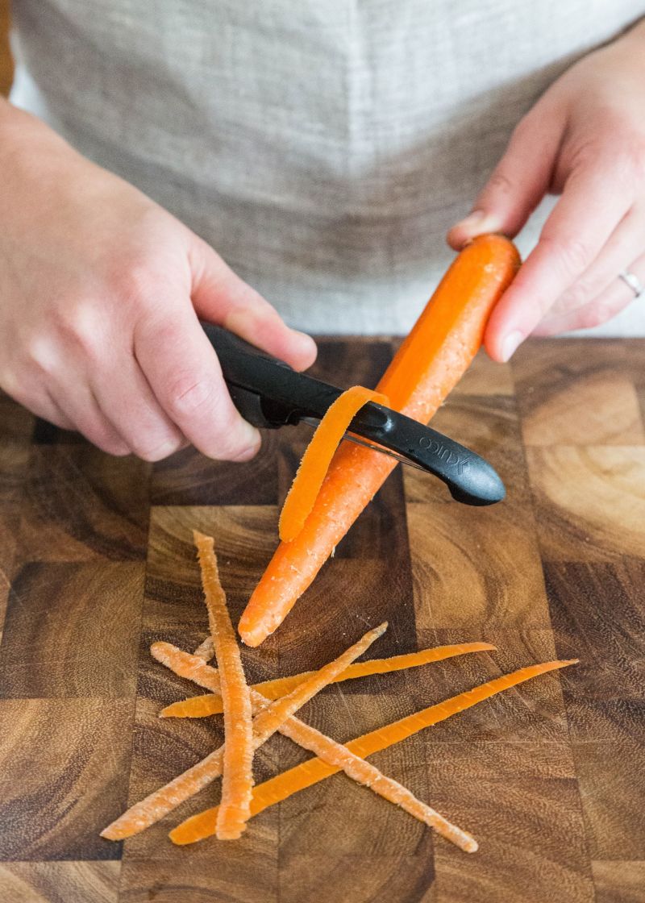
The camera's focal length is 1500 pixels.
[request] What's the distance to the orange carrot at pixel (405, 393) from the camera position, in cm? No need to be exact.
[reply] I'd say 53 cm.
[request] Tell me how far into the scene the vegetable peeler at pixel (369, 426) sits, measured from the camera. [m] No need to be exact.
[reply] The vegetable peeler at pixel (369, 426) sits about 0.48 m away.
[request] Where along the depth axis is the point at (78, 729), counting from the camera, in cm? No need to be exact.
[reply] Depth: 47 cm.
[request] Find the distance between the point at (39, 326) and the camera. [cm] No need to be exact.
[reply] Somewhere near 51 cm.
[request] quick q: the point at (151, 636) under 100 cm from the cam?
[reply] yes
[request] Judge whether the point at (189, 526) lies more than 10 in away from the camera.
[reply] yes
